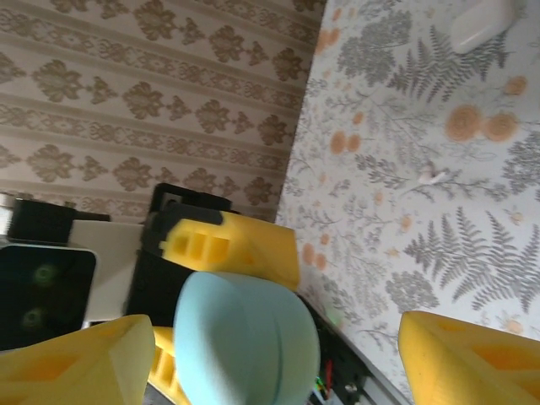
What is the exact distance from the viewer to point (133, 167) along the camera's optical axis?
639 mm

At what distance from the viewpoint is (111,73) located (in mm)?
578

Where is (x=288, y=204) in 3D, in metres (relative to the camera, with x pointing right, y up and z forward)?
(0.032, -0.005, 0.678)

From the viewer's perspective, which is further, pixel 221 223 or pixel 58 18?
pixel 58 18

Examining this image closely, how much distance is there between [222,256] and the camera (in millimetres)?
127

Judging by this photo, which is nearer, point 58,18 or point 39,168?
point 58,18

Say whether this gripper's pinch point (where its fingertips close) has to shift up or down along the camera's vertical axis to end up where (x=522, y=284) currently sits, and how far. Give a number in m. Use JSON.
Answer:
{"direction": "down", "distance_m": 0.039}

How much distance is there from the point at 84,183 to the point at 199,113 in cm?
25.4

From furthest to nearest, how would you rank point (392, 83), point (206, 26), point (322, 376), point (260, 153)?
point (260, 153), point (206, 26), point (322, 376), point (392, 83)

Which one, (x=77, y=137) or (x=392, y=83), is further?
(x=77, y=137)

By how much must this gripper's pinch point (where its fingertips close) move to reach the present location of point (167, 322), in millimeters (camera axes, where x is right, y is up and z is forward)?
(-53, -24, 68)

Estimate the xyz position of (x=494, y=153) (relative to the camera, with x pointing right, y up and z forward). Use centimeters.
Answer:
(22.2, 4.8, 32.6)

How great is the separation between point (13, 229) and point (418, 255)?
385 millimetres

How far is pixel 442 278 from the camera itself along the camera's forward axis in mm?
361

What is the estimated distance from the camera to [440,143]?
381mm

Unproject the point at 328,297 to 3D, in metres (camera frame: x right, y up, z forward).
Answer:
(0.091, -0.154, 0.531)

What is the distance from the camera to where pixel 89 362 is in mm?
66

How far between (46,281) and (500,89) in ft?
1.322

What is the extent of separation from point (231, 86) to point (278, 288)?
24.84 inches

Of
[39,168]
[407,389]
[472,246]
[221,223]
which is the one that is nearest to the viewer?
[221,223]

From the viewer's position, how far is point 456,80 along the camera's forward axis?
36.9cm

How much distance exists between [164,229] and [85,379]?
9.4cm

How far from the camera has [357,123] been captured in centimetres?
51.2

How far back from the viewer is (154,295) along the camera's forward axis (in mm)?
165

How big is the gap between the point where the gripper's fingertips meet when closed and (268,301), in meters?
0.008

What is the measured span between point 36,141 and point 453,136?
640mm

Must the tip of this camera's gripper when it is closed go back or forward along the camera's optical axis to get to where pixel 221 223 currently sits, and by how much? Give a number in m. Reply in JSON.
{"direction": "forward", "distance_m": 0.036}
